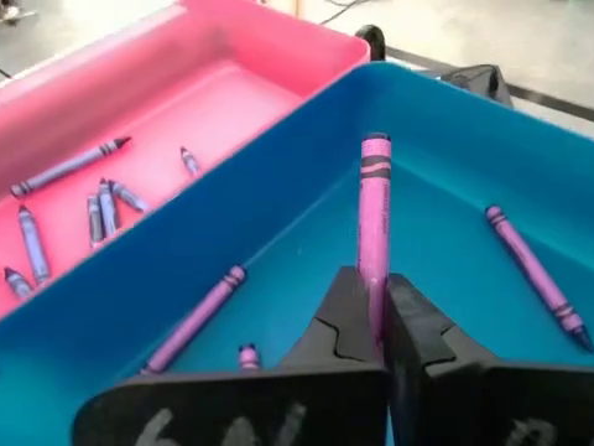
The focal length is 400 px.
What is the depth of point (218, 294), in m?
0.216
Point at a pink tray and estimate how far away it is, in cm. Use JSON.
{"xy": [196, 78], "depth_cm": 35.7}
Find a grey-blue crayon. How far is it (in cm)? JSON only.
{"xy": [27, 221], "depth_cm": 26.4}
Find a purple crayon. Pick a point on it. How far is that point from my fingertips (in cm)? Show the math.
Where the fingertips would meet: pixel (373, 292), depth ≈ 10.9 cm
Purple crayon: pixel (556, 301), depth ≈ 19.3 cm
Ahead = object depth − fingertip depth = 19.3 − 10.9 = 8.4 cm
Right of the fingertips ≈ 9.7 cm
Down from the fingertips ≈ 1.9 cm
Total distance = √(ahead² + right² + down²) = √(8.4² + 9.7² + 1.9²) = 13.0 cm
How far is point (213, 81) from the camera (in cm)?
36.0
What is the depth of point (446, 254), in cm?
22.4
